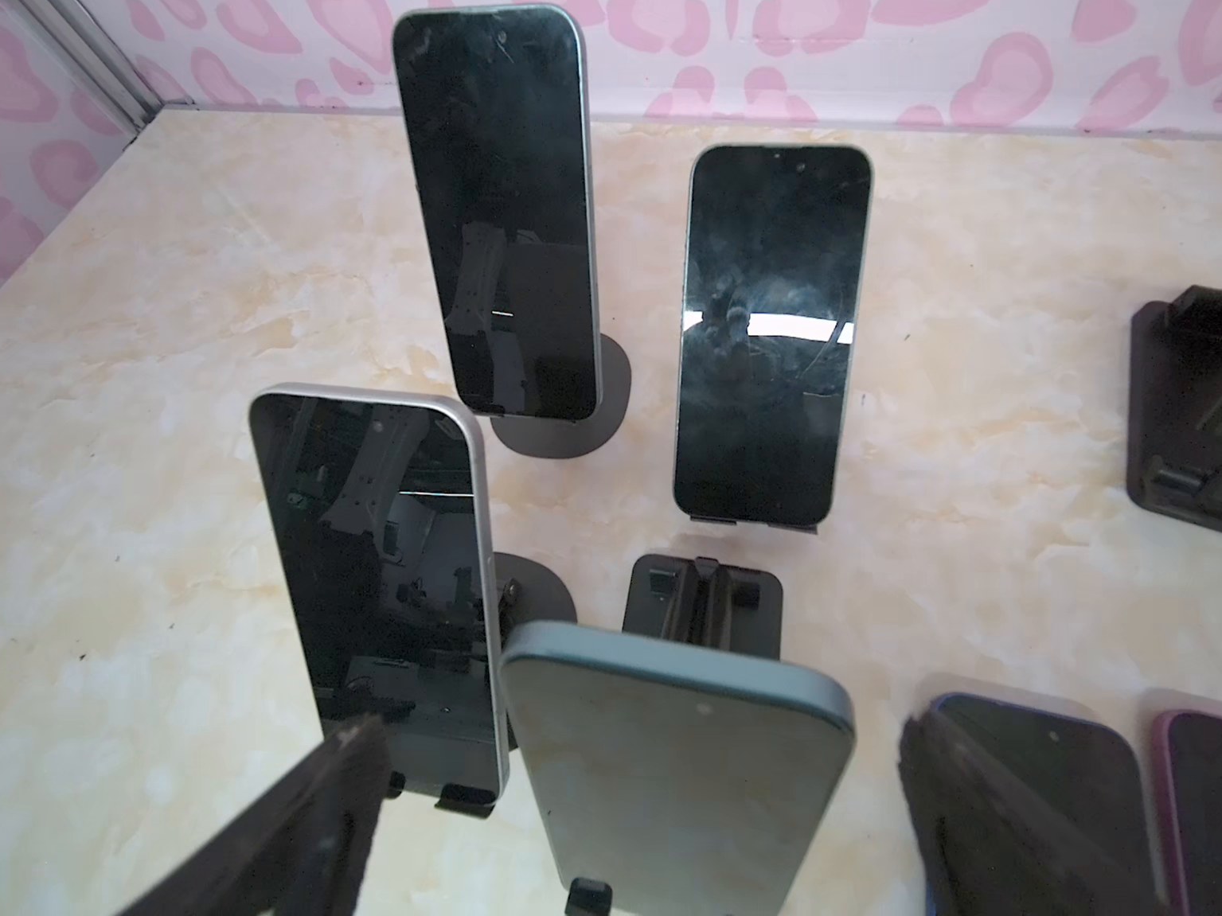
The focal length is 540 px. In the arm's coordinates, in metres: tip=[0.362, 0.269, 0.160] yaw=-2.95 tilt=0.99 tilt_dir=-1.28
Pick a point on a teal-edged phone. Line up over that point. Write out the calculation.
Teal-edged phone: at (688, 748)
Where the gripper would land: (644, 748)
Offset right in the image ≈ 0.009 m
Offset up in the image ≈ -0.001 m
Image right, in the arm's axes = (cos(yaw), sin(yaw)) = (cos(-2.95), sin(-2.95)) = (-0.982, -0.190)
Image up, in the arm's axes = (-sin(yaw), cos(yaw)) = (0.190, -0.982)
Move = offset right × image right + offset up × image up = 0.009 × (-0.982, -0.190) + (-0.001) × (0.190, -0.982) = (-0.009, -0.001) m
Target = tip + move = (0.362, 0.269) + (-0.009, -0.001) = (0.353, 0.268) m
Distance to move = √((-0.009)² + (-0.001)²) = 0.009 m
Lined up to begin with (within 0.02 m)? 0.009 < 0.02, so yes
